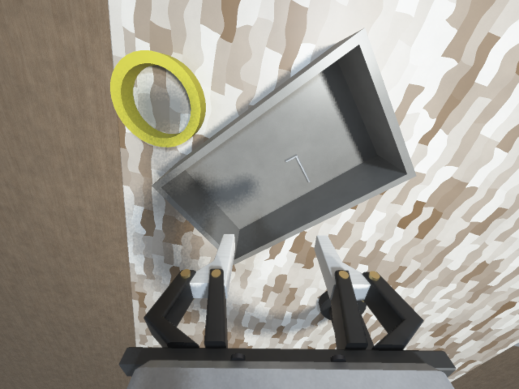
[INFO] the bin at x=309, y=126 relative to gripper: right: 2.0 inches, up: 1.6 inches and forward: 6.4 inches
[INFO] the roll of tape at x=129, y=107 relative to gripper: left: 6.4 inches, up: 2.5 inches and forward: 6.1 inches
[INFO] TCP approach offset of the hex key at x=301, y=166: 6.3 inches
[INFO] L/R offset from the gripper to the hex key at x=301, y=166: right: 1.8 inches
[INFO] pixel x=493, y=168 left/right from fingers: right: 12.1 inches
